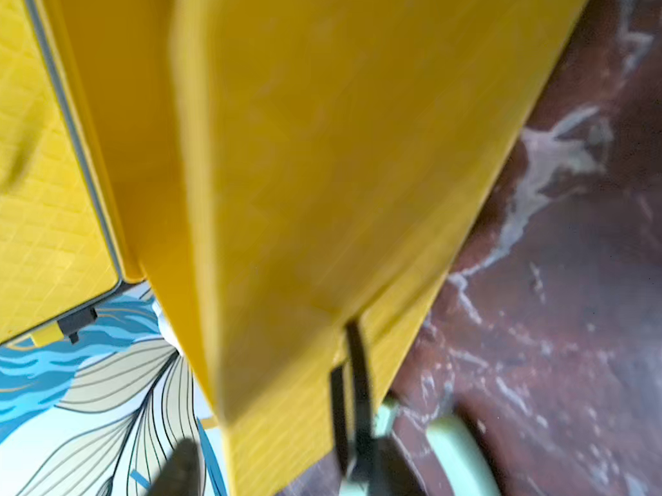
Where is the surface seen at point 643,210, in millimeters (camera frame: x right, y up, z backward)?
(58, 7, -88)

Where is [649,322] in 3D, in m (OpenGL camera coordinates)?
(0.063, -0.013, -0.097)

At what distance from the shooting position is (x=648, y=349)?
0.099 meters

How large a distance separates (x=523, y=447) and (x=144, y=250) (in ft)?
0.570

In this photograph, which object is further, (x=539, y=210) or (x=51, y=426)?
(x=51, y=426)

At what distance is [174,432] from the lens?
2.132 ft

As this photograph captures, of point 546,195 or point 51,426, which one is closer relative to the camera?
point 546,195

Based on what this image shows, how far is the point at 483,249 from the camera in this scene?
0.400ft

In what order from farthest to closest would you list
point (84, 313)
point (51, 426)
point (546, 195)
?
1. point (51, 426)
2. point (84, 313)
3. point (546, 195)

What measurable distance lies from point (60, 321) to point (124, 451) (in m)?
0.500

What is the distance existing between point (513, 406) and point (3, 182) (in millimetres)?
182

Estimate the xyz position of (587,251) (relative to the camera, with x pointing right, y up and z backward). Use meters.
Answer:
(0.054, 0.000, -0.100)

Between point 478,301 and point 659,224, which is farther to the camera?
point 478,301

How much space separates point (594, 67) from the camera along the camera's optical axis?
8.4 centimetres

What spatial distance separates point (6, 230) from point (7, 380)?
53.6 centimetres

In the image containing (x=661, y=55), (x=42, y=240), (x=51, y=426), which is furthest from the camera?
(x=51, y=426)

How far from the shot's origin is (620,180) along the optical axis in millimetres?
89

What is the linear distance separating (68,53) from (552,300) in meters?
0.157

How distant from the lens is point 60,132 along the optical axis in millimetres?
143

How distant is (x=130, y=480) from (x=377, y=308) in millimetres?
61

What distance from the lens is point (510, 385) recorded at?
0.135 m

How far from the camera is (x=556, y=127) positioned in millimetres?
94

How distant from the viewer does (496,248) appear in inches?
4.65
